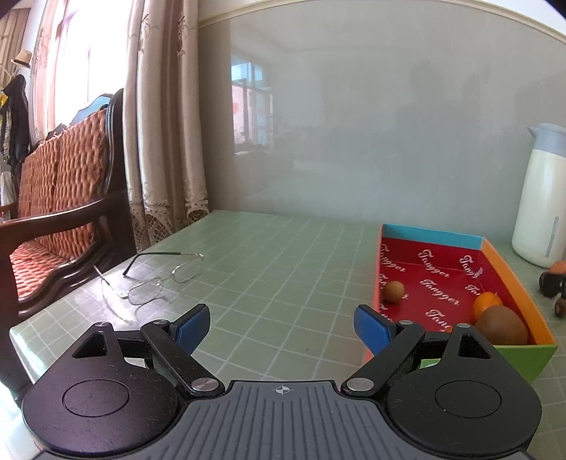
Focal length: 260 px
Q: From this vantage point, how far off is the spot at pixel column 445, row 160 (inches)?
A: 17.9in
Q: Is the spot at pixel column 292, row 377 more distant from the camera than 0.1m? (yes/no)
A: yes
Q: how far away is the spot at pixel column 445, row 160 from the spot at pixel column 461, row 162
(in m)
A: 0.038m
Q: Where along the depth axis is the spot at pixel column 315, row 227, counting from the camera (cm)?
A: 52.4cm
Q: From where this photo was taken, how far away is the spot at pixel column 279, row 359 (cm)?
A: 22.0cm
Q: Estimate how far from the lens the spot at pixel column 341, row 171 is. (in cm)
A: 55.8cm
